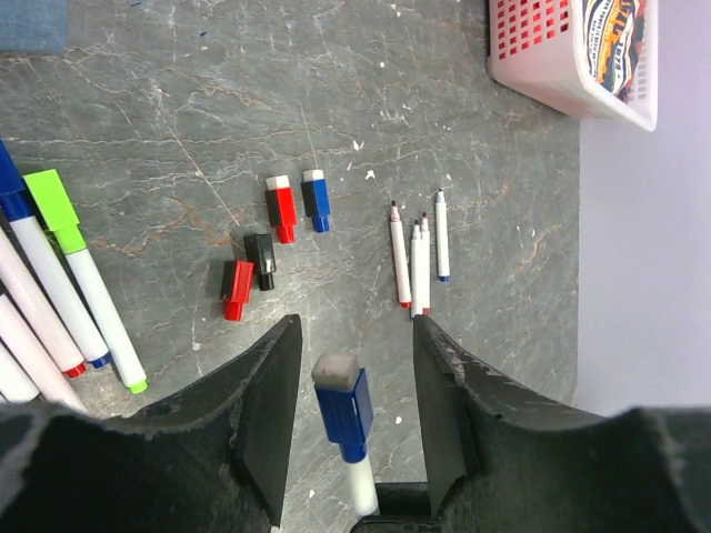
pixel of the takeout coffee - no takeout coffee in view
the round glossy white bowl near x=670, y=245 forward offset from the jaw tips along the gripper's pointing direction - not in frame
blue cap (x, y) - x=343, y=409
green cap in view - yes
distance, fingertips to the red cap near x=281, y=211 - 5.1 inches
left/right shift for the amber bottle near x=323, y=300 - amber bottle not found
